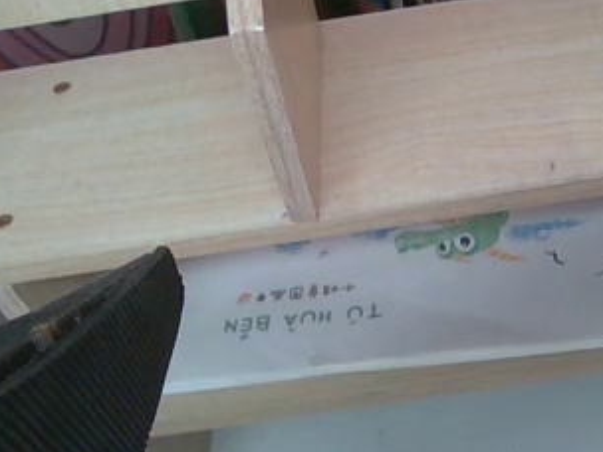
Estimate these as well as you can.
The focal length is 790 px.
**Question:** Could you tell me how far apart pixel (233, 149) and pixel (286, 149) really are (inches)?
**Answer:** around 2.8 inches

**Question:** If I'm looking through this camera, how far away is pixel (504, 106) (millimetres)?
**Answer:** around 328 millimetres

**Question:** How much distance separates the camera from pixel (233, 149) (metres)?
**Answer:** around 0.350 metres

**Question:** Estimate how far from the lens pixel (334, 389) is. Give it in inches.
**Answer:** around 15.7 inches

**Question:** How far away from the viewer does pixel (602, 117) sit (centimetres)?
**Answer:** around 31.0 centimetres

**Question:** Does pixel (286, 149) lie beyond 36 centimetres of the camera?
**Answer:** no

